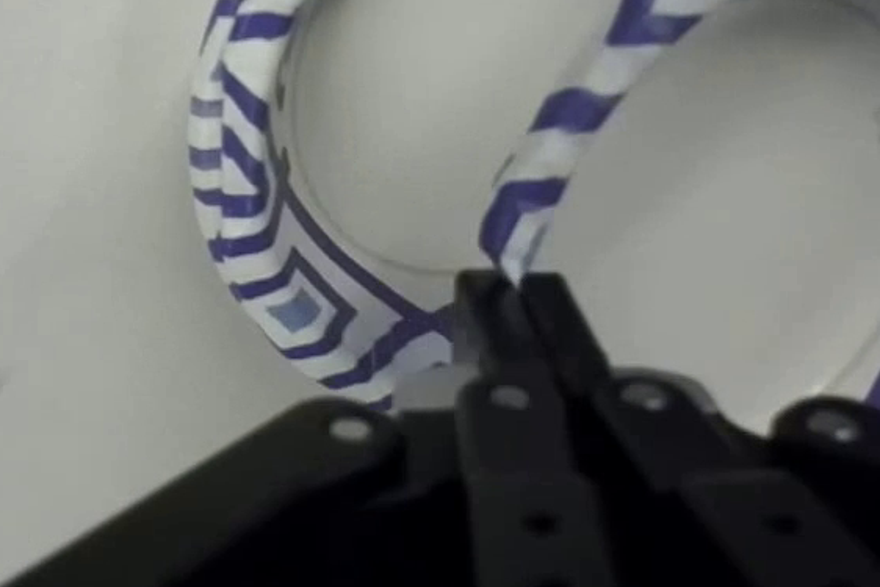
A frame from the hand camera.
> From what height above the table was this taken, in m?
0.239 m
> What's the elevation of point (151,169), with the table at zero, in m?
0.000 m
